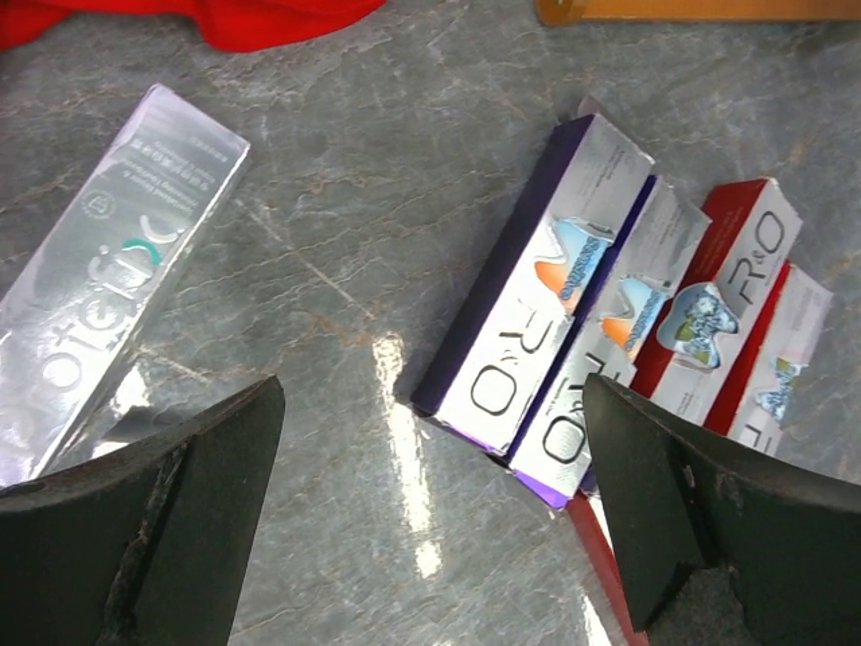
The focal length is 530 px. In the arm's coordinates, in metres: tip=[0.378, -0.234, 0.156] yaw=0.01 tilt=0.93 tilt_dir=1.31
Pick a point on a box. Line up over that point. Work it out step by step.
Box: at (486, 373)
Spot straight below the gripper: (344, 360)
Error right in the picture ≈ 0.066 m
Error up in the picture ≈ -0.007 m
Picture right, in the arm's axes = (cos(yaw), sin(yaw)) = (cos(0.01), sin(0.01)) = (1.000, 0.010)
Picture up, in the arm's axes = (-sin(yaw), cos(yaw)) = (-0.010, 1.000)
Move = error right × picture right + error up × picture up = 0.066 × (1.000, 0.010) + (-0.007) × (-0.010, 1.000) = (0.066, -0.006) m
New position = tip + move = (0.378, -0.234) + (0.066, -0.006) = (0.444, -0.240) m
Length of the move = √(0.066² + (-0.006)²) = 0.066 m
Lined up before the move (within 0.02 m)? 0.066 ≥ 0.02, so no
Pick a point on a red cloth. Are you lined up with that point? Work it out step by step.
Red cloth: at (234, 26)
Spot straight below the gripper: (344, 360)
Error right in the picture ≈ -0.054 m
Error up in the picture ≈ 0.161 m
Picture right, in the arm's axes = (cos(yaw), sin(yaw)) = (cos(0.01), sin(0.01)) = (1.000, 0.010)
Picture up, in the arm's axes = (-sin(yaw), cos(yaw)) = (-0.010, 1.000)
Move = error right × picture right + error up × picture up = -0.054 × (1.000, 0.010) + 0.161 × (-0.010, 1.000) = (-0.056, 0.160) m
New position = tip + move = (0.378, -0.234) + (-0.056, 0.160) = (0.322, -0.074) m
Length of the move = √((-0.056)² + 0.160²) = 0.170 m
Lined up (within 0.02 m)? 0.170 ≥ 0.02, so no
